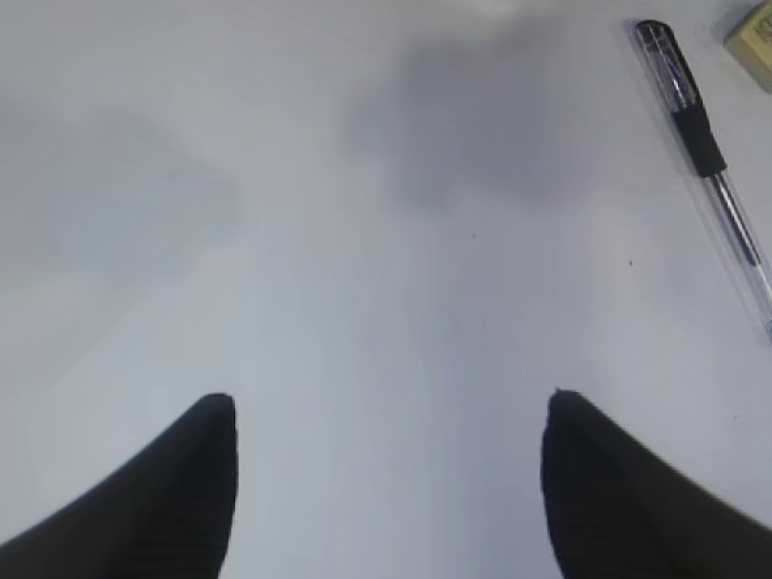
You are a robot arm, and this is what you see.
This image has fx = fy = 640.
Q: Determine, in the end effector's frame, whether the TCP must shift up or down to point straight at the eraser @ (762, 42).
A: up
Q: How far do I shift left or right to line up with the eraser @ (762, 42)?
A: right by 15.0 centimetres
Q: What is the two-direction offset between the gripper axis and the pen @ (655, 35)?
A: right by 10.7 centimetres, then up by 6.7 centimetres
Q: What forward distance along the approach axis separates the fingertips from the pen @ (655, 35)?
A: 17.5 centimetres
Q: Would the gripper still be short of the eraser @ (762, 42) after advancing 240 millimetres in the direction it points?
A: no
